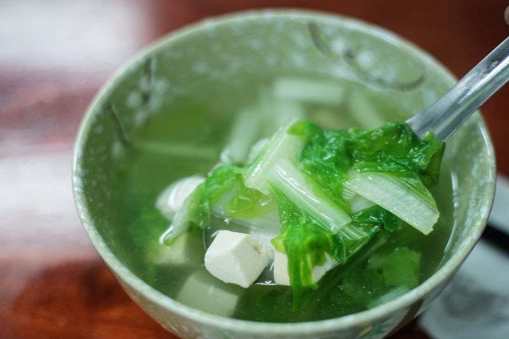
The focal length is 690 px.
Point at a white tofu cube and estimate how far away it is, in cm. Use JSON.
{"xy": [237, 258], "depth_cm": 17.6}
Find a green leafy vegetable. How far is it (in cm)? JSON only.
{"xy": [328, 203], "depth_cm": 18.0}
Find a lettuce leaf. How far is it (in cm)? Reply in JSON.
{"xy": [395, 151], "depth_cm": 19.1}
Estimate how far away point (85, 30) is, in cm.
28.6
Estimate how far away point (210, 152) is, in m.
0.229
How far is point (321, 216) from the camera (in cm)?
17.9
